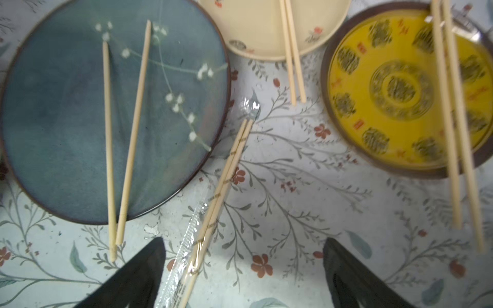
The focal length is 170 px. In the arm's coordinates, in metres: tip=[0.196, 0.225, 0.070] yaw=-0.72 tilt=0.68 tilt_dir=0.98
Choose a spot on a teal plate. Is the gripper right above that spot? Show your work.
Teal plate: pixel (52, 116)
Spot straight below the gripper: (252, 227)
Gap right in the image ≈ -0.194 m
Gap up in the image ≈ 0.094 m
Image right, in the arm's axes = (cos(yaw), sin(yaw)) = (cos(-0.72), sin(-0.72)) = (0.752, -0.659)
Image up, in the arm's axes = (-sin(yaw), cos(yaw)) = (0.659, 0.752)
Move = gap right × image right + gap up × image up = -0.194 × (0.752, -0.659) + 0.094 × (0.659, 0.752) = (-0.084, 0.199) m
Target = tip + move = (0.196, 0.225) + (-0.084, 0.199) = (0.112, 0.424) m
Length of the move = √((-0.084)² + 0.199²) = 0.216 m
Lined up (within 0.02 m)? 0.216 ≥ 0.02, so no
